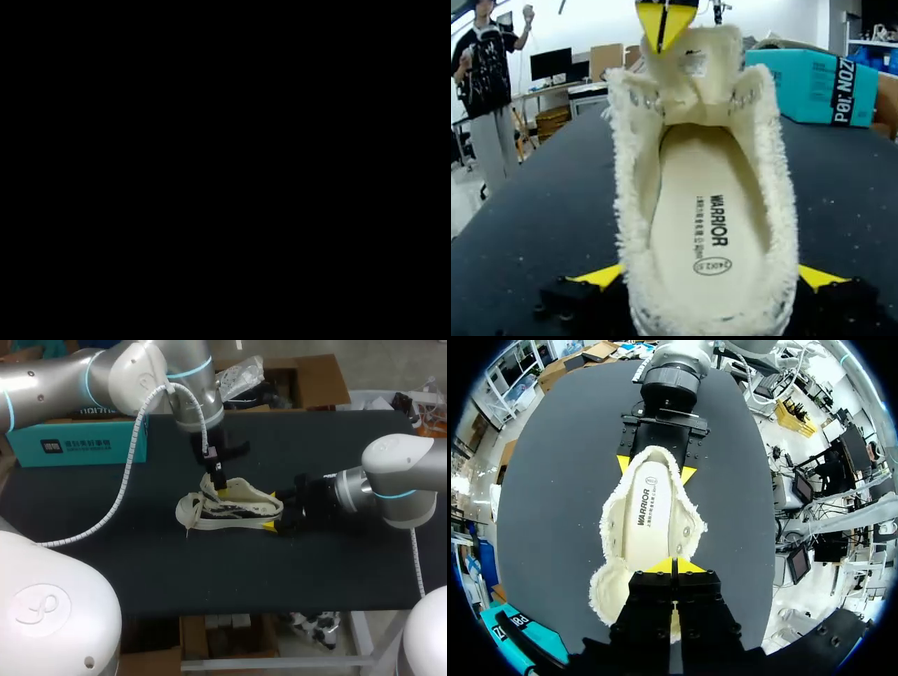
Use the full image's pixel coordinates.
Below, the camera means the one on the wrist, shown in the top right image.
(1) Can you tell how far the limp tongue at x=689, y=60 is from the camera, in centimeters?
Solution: 16 centimeters
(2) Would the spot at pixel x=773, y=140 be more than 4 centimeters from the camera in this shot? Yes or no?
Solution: yes
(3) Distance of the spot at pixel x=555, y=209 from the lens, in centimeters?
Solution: 19 centimeters
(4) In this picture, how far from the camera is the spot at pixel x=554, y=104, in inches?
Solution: 114 inches
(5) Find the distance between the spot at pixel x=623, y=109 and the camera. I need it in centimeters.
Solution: 11 centimeters
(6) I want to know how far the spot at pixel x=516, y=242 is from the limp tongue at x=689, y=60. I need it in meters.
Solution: 0.19 meters
